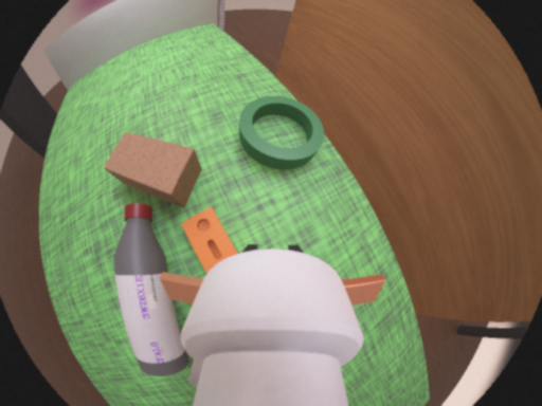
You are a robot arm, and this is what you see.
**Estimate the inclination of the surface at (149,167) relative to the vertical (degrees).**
90

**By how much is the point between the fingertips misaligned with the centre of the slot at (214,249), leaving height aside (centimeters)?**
5

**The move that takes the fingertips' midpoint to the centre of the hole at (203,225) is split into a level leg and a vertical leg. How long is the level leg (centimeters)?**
6

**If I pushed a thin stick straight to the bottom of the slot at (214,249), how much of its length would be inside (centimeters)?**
1

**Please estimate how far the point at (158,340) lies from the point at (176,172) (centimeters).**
15

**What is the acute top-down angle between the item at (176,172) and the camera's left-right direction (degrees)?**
16

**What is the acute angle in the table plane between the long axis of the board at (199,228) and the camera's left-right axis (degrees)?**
58

